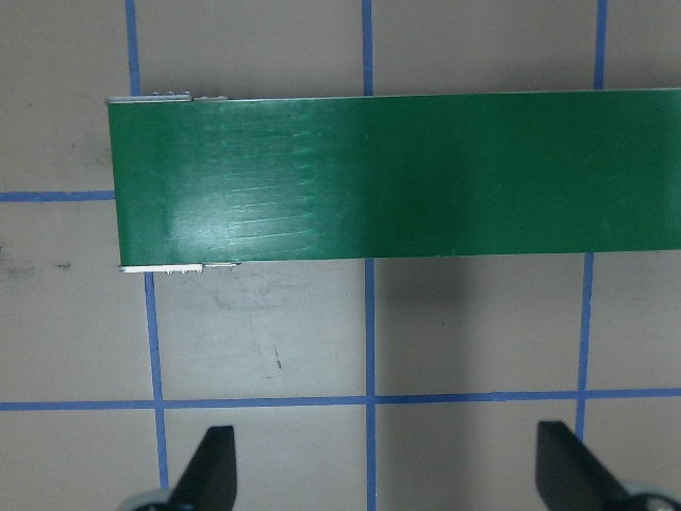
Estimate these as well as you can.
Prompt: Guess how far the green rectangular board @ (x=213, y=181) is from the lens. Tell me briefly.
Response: The green rectangular board @ (x=213, y=181) has a depth from the camera of 45.7 cm.

